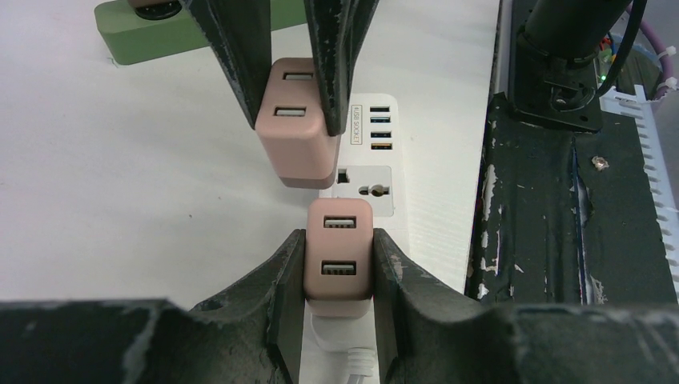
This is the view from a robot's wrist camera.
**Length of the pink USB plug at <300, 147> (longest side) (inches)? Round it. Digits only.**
2

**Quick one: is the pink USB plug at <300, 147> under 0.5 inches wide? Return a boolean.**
false

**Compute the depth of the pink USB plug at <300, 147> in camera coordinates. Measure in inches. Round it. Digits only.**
5

